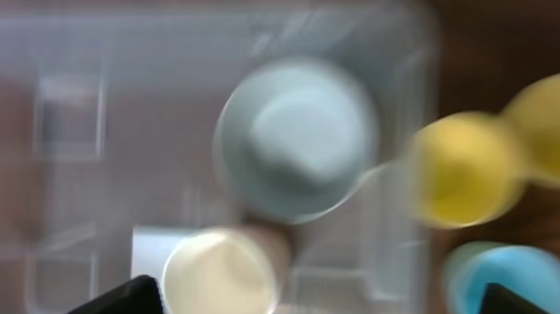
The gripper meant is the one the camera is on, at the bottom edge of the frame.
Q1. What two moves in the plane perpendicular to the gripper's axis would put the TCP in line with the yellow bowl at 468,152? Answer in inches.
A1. Go 4.5 in right and 1.0 in down.

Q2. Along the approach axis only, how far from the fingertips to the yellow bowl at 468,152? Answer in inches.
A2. 7.2 in more.

